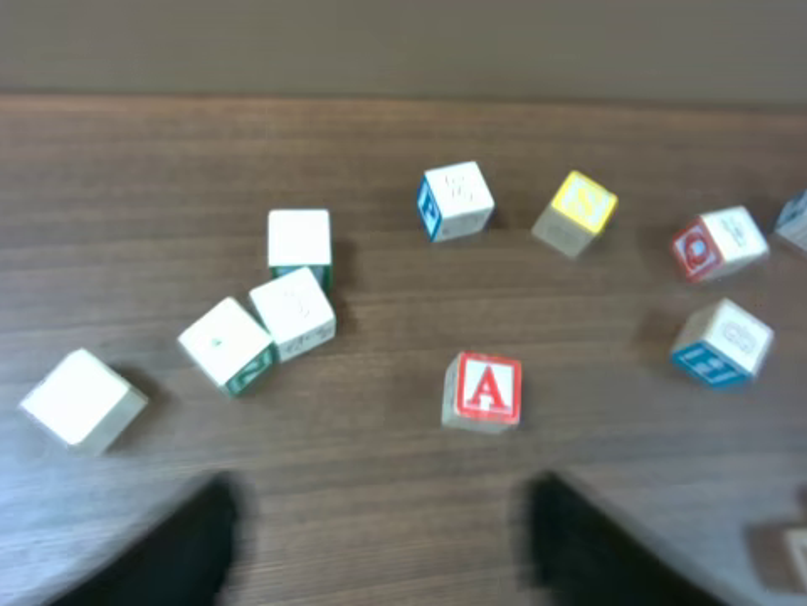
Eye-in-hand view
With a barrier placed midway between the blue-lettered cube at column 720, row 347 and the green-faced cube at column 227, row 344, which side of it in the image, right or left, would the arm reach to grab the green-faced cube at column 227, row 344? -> left
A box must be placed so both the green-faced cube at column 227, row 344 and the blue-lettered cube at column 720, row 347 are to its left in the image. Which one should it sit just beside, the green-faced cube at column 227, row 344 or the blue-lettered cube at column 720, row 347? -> the blue-lettered cube
